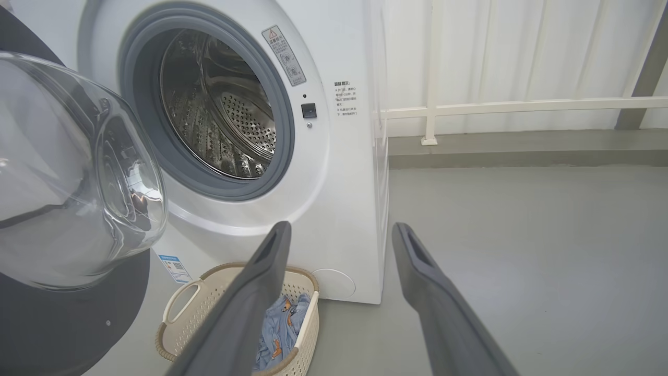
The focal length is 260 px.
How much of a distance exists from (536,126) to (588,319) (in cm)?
92.6

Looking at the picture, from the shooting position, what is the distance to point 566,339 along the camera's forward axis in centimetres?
46.5

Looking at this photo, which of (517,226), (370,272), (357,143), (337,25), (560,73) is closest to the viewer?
(337,25)

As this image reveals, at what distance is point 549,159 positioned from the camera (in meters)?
0.98

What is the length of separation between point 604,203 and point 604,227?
0.14 meters

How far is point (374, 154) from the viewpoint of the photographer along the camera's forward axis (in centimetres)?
40.2

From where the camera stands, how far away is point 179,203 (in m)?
0.55

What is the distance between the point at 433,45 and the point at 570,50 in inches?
20.11

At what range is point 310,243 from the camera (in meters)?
0.51

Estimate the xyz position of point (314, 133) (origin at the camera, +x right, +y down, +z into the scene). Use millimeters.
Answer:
(-29, -87, 400)

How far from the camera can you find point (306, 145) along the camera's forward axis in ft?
1.37

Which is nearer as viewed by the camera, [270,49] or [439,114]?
[270,49]

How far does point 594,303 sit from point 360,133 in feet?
2.02

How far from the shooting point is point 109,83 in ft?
1.42

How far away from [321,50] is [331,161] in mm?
154

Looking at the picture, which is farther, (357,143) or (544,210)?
(544,210)

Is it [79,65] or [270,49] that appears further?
[79,65]

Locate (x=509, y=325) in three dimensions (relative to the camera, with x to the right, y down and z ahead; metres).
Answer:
(0.354, 0.272, 0.508)

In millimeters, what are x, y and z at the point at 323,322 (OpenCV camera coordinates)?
(-22, 294, 567)

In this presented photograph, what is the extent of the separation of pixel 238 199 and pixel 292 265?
0.18 m

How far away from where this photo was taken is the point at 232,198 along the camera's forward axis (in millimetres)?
515

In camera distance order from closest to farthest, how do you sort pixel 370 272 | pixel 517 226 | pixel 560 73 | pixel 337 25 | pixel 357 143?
pixel 337 25, pixel 357 143, pixel 370 272, pixel 517 226, pixel 560 73

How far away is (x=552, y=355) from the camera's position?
44.7 centimetres
